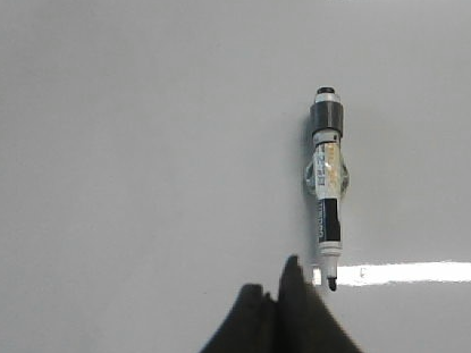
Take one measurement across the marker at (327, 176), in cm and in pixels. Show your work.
True size ≈ 12.4 cm
Endpoints: (327, 87), (327, 280)
Apparent size = 280 − 87 = 193 px
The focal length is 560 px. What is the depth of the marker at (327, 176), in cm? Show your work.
Distance = focal length × true size / apparent size = 560 × 12.4 / 193 = 36.0 cm
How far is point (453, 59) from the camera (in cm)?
39.4
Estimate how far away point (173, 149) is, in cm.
38.3
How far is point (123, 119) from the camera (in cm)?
38.7
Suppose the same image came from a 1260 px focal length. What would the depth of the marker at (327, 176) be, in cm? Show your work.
Distance = focal length × true size / apparent size = 1260 × 12.4 / 193 = 81.0 cm
